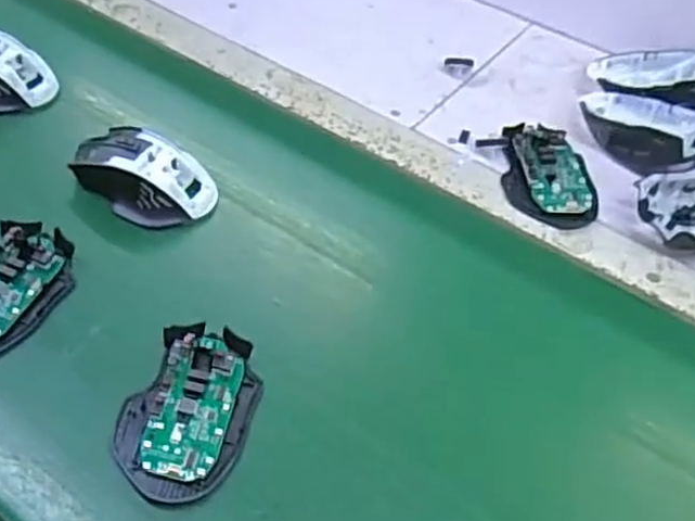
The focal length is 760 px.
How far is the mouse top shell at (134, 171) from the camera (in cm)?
58.2
